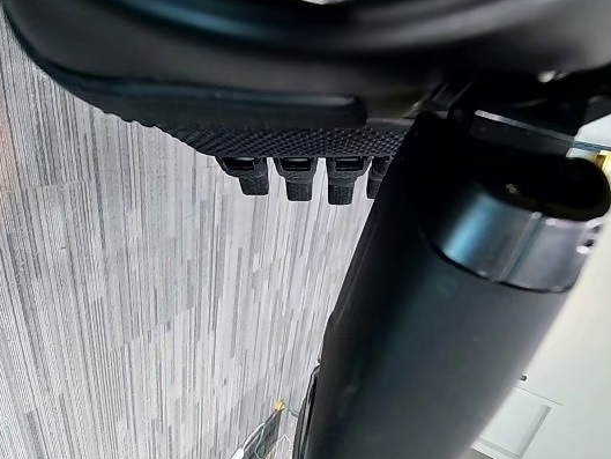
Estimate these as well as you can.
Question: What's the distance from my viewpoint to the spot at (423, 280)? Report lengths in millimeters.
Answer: 50 mm.

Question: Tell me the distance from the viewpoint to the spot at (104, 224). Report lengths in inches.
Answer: 32 in.

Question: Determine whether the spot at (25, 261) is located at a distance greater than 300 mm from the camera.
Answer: Yep.

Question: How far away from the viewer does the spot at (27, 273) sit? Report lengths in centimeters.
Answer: 70 cm.

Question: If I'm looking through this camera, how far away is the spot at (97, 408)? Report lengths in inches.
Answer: 37 in.

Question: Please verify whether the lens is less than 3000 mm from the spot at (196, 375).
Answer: Yep.

